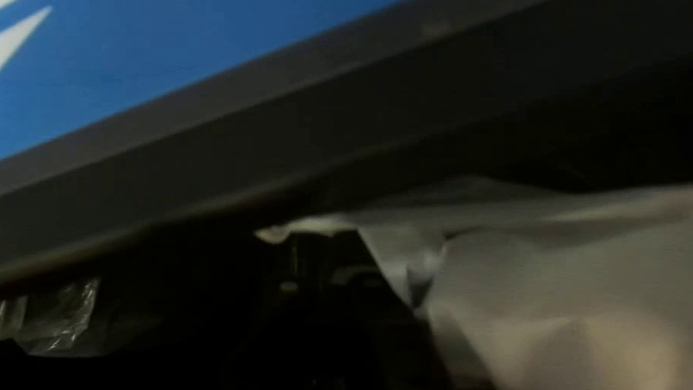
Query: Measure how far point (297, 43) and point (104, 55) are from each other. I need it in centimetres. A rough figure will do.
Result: It's about 4 cm.
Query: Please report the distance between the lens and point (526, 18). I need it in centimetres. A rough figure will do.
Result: The depth is 7 cm.
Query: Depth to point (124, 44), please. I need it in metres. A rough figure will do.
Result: It's 0.10 m away.
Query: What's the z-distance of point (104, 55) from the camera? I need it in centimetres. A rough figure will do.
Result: 10 cm or so.
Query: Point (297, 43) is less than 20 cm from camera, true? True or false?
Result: True.
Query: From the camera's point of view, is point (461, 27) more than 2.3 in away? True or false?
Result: True.
